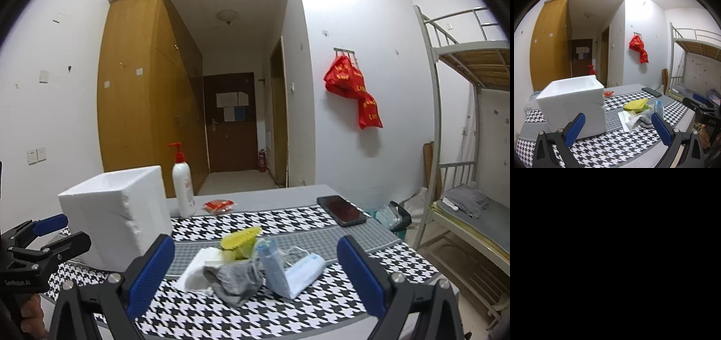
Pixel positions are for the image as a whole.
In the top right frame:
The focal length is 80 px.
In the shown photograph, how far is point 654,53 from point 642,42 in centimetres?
54.1

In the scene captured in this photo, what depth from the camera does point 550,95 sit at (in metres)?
0.130

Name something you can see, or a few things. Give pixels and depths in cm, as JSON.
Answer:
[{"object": "white foam box", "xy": [572, 103], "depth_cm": 15.6}]

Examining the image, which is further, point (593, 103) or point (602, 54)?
point (602, 54)

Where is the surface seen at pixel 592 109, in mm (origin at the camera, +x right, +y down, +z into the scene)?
(-63, 49, 188)

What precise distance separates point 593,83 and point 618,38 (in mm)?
1669

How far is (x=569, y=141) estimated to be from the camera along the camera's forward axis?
0.191 ft

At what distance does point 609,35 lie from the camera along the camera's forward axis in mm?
1820

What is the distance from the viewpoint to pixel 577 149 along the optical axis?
0.162 m

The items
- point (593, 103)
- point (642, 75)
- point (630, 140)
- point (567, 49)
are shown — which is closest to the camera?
point (593, 103)

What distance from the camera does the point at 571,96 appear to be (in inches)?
5.92

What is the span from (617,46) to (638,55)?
508mm

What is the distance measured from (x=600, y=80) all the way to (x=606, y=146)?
2.996 m

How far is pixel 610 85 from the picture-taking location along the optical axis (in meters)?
2.234

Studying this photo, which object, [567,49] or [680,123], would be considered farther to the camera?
[567,49]

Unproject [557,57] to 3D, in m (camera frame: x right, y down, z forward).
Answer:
(-1.157, -0.617, 1.085)

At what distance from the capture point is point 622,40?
1350 mm

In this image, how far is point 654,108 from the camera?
0.923 ft
